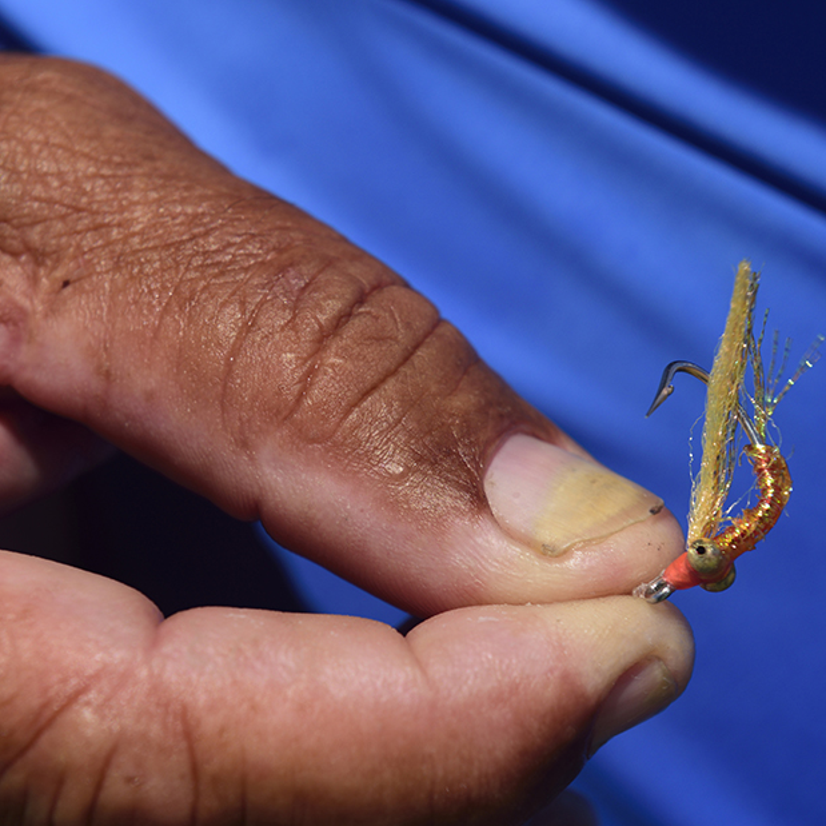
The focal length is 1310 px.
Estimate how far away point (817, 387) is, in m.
0.152
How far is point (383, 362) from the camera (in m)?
0.110
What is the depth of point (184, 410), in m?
0.111
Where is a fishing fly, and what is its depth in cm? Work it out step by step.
Pixel: (727, 451)
Endpoints: (706, 589), (749, 262)
Size in the image = √((749 - 706)² + (589 - 262)²) = 330 px
Real size ≈ 3.0 cm
Depth = focal length × real size / size in the image = 1310 × 3.0 / 330 = 11.9 cm
